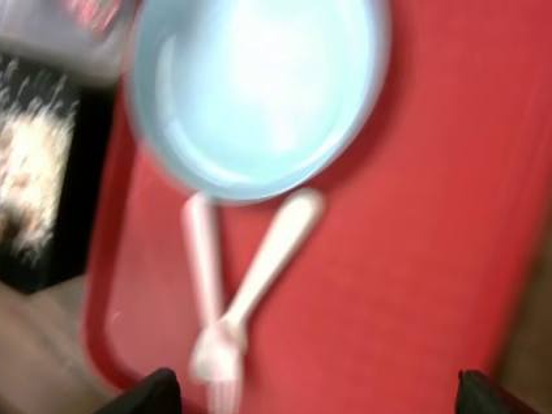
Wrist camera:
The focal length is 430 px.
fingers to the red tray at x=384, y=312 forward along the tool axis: 0.156 metres
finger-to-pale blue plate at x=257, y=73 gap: 0.246 metres
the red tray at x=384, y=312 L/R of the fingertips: Right
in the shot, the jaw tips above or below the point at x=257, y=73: Below
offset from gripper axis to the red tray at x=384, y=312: Right by 0.041 metres, then down by 0.089 metres
